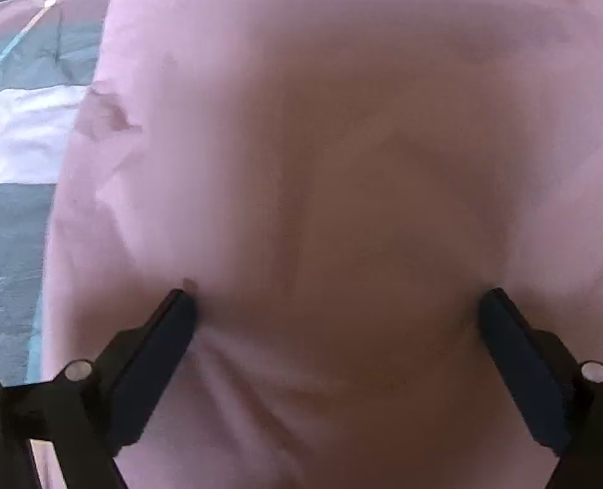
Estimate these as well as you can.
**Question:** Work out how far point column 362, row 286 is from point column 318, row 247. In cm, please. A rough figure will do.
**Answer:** 2

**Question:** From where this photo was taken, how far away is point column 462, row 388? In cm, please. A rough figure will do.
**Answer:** 11

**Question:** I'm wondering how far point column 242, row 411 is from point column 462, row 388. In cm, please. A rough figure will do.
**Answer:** 7

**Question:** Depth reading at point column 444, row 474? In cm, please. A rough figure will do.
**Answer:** 10

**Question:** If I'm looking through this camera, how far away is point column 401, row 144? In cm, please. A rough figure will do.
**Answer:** 12

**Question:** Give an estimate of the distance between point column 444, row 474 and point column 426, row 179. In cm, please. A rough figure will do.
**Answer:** 10

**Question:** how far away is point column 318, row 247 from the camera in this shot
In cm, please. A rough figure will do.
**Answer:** 12

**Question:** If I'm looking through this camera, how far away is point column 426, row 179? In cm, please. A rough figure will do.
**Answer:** 12

